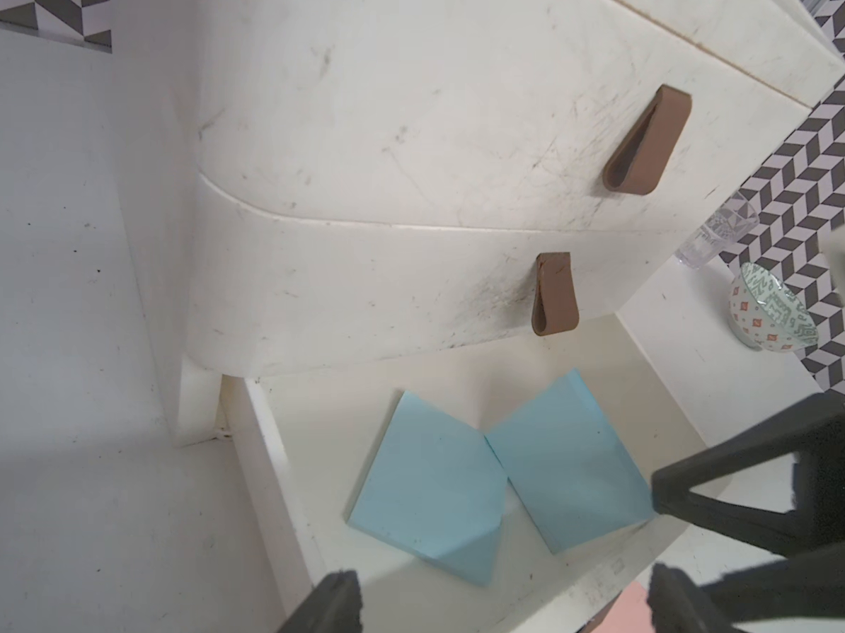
How broad is the light blue note at (432, 494)?
(A) 81 mm
(B) 349 mm
(C) 724 mm
(D) 168 mm
=> (A)
depth check: the top drawer at (427, 81) vs the light blue note at (432, 494), which is farther
(A) the top drawer
(B) the light blue note
=> (B)
Using depth, how far is the light blue note at (432, 494) from the top drawer at (427, 81)?
(A) 133 mm
(B) 214 mm
=> (B)
